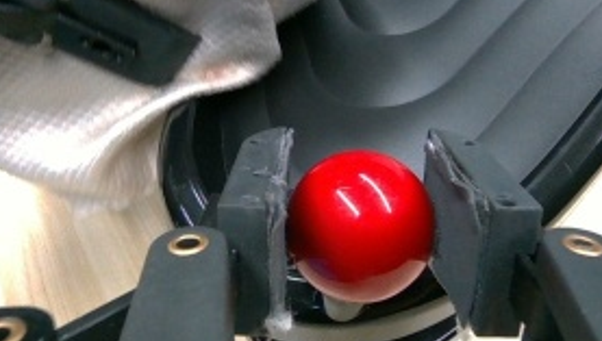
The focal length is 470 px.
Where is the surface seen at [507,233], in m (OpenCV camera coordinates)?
(0.031, 0.009, 0.070)

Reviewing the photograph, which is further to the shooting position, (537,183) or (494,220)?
(537,183)

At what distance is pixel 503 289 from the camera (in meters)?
0.073

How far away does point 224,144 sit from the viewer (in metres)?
0.167

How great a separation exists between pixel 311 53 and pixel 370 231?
0.113 metres

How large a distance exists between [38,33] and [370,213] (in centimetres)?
11.0

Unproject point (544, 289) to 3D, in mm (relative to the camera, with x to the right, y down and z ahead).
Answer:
(33, 16, 64)

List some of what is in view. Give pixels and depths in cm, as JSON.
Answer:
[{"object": "glossy red ball knob", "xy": [357, 220], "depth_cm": 8.0}]

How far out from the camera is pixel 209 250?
6.8 centimetres

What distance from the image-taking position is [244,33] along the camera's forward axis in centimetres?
16.5

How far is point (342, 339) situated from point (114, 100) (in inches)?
4.34

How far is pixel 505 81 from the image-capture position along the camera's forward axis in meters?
0.137

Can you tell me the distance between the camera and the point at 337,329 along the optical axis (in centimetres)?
10.0

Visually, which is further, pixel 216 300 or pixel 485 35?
pixel 485 35

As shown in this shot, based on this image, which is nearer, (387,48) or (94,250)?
(387,48)

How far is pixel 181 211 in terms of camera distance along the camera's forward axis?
4.82 inches

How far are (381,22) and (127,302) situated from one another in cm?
13.7

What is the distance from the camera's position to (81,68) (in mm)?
152
